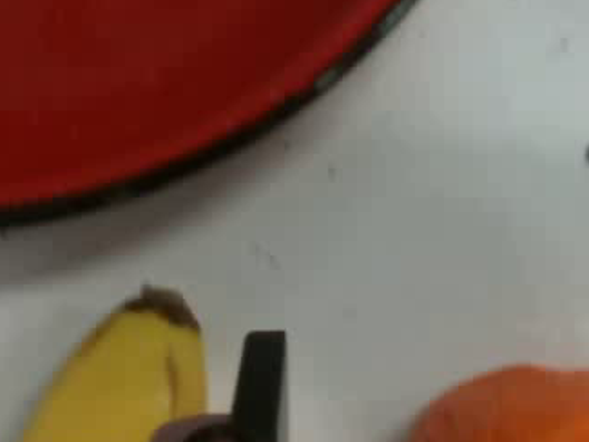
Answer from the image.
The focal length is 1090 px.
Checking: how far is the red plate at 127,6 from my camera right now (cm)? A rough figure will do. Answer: Maybe 23 cm.
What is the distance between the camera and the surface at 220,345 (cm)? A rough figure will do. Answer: Close to 23 cm.
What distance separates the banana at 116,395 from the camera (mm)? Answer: I'd say 204 mm.
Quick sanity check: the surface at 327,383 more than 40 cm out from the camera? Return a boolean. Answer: false
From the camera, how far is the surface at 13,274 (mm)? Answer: Roughly 238 mm.
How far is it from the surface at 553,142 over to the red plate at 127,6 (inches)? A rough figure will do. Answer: It's about 4 in.
